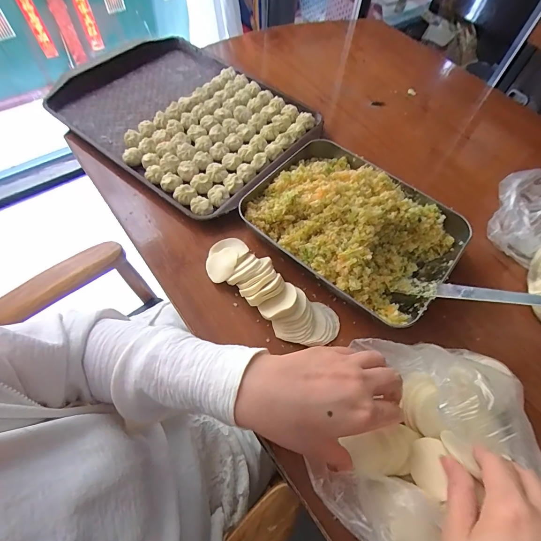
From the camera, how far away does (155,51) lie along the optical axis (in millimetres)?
630

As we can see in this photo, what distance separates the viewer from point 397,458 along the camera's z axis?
0.919 ft

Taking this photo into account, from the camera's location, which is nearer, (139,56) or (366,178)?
(366,178)

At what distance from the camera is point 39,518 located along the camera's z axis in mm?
205

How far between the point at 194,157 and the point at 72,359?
0.323 m

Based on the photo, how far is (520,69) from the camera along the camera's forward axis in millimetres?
699

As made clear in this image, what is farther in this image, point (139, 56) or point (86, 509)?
point (139, 56)

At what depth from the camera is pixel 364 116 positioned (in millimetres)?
591

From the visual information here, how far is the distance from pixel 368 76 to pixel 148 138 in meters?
0.540

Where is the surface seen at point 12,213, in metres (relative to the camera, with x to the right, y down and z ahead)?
(-1.245, -0.277, 1.555)

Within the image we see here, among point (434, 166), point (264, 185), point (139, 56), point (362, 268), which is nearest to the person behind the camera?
point (362, 268)

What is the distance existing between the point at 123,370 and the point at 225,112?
44.6cm

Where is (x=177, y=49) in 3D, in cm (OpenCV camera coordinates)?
(-18.8, -45.0, 65.6)

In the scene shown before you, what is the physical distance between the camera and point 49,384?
29.0cm

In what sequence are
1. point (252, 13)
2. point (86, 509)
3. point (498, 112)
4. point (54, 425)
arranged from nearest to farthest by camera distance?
point (86, 509), point (54, 425), point (498, 112), point (252, 13)

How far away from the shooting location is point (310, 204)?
397mm

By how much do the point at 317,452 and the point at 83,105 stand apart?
64.8cm

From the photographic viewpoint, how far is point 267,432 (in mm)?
239

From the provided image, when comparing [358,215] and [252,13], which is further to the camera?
[252,13]

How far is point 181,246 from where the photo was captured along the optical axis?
16.99 inches

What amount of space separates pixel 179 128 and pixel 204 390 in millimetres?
429

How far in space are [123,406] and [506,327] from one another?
437 mm

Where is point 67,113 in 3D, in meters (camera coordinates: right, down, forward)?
(-0.350, -0.270, 0.555)
